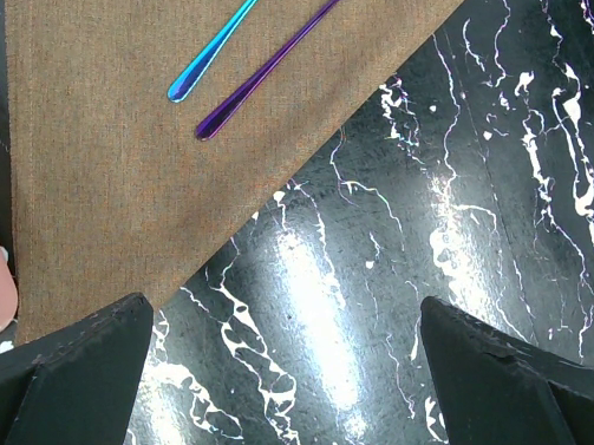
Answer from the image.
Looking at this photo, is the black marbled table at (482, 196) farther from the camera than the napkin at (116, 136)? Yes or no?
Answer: yes
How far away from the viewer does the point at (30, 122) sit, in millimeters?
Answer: around 292 mm
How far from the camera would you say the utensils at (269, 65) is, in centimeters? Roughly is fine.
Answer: around 32 cm
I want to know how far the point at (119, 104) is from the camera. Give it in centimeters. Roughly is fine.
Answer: around 30 cm
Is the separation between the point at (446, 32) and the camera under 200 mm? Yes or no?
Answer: no
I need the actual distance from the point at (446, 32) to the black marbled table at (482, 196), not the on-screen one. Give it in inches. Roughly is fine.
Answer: around 5 in
